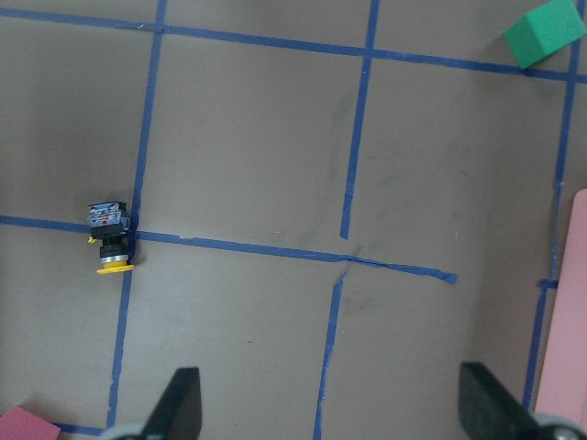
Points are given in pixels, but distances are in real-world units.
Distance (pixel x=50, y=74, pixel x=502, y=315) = 0.59 metres.
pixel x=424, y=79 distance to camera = 0.49 metres.
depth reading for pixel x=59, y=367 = 0.50 metres.
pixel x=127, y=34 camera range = 0.49 metres.
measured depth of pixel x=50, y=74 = 0.49 metres.
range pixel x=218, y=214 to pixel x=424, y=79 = 0.28 metres.
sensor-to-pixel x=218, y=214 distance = 0.49 metres.
